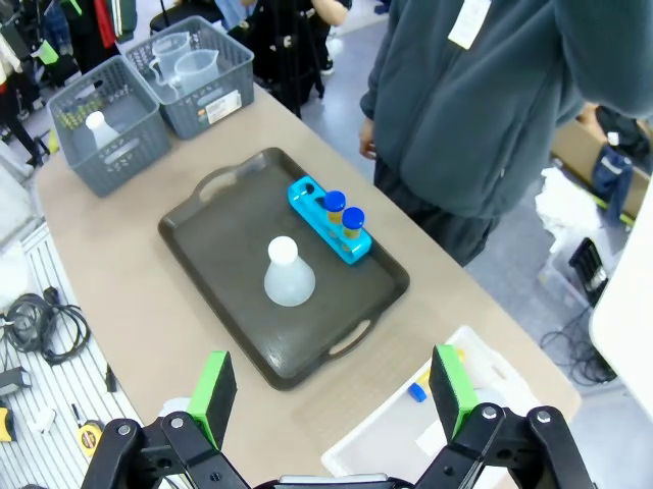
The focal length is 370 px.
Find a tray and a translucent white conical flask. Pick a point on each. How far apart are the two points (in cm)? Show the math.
Tray: at (218, 233), depth ≈ 65.8 cm
Translucent white conical flask: at (289, 282), depth ≈ 54.8 cm
Gap in the image plane ≈ 16.2 cm
Depth gap = 65.8 - 54.8 = 11.0 cm
Total distance = √(gap in the image plane² + depth gap²) = √(16.2² + 11.0²) = 19.6 cm
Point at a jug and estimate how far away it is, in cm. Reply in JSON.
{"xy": [170, 46], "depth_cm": 78.3}
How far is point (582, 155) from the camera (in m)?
1.726
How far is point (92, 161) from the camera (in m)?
0.600
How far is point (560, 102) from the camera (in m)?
0.444
